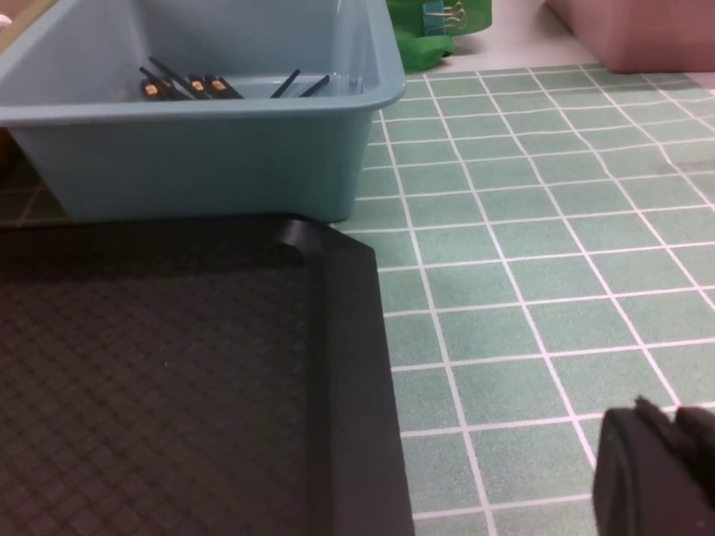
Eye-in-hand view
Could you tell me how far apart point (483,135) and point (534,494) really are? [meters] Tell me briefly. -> The 3D distance between point (483,135) and point (534,494) comes to 0.318 m.
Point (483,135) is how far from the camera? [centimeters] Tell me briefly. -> Relative to the camera, point (483,135) sits at a depth of 51.1 cm.
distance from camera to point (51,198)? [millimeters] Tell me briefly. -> Relative to the camera, point (51,198) sits at a depth of 455 mm.
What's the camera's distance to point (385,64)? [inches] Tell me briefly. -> The distance between the lens and point (385,64) is 15.1 in.
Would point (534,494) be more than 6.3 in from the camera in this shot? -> Yes
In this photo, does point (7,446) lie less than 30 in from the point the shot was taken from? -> Yes
